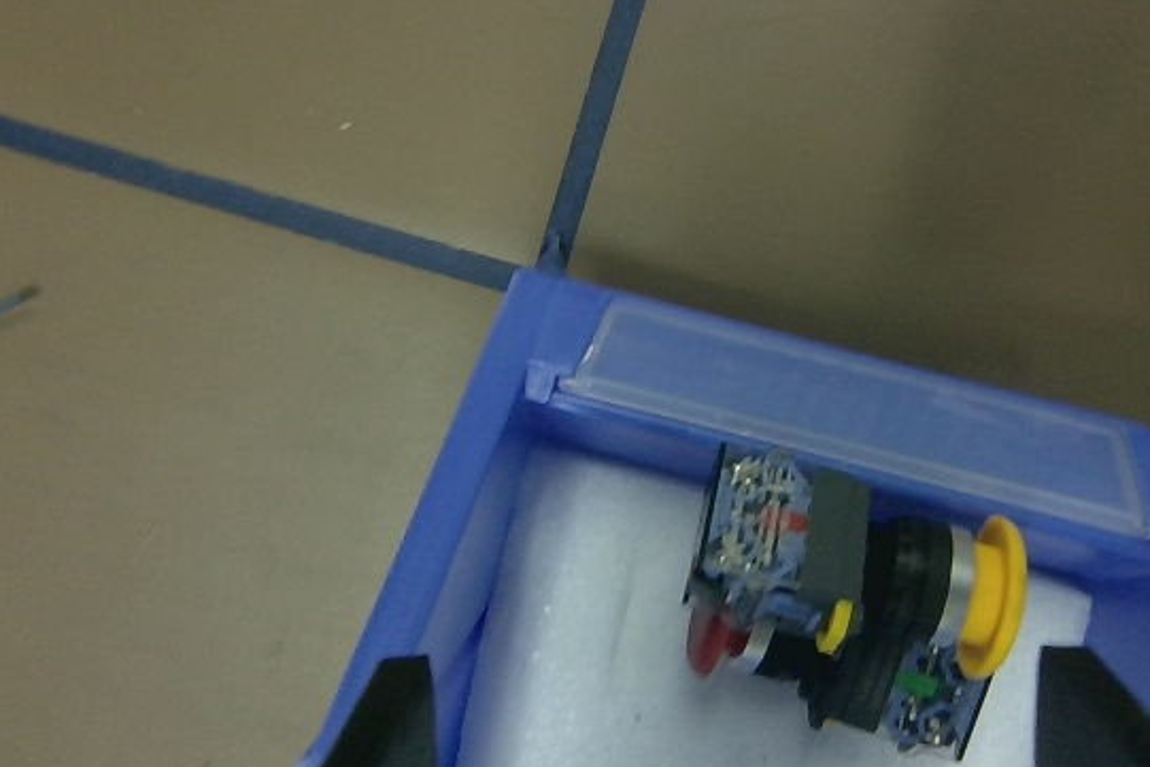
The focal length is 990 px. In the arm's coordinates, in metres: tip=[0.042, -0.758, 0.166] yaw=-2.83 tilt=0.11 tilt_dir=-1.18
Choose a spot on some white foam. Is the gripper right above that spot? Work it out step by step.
White foam: at (594, 727)
Spot straight below the gripper: (707, 560)
Offset right in the image ~ -0.032 m
Offset up in the image ~ -0.063 m
Image right, in the arm's axes = (cos(yaw), sin(yaw)) = (cos(-2.83), sin(-2.83)) = (-0.952, -0.307)
Image up, in the arm's axes = (-sin(yaw), cos(yaw)) = (0.307, -0.952)
Move = offset right * image right + offset up * image up = -0.032 * (-0.952, -0.307) + (-0.063) * (0.307, -0.952) = (0.011, 0.070) m
Goal = tip + move = (0.042, -0.758) + (0.011, 0.070) = (0.053, -0.688) m
Length of the move = sqrt(0.011**2 + 0.070**2) = 0.071 m
Lined up (within 0.02 m)? 0.071 >= 0.02, so no
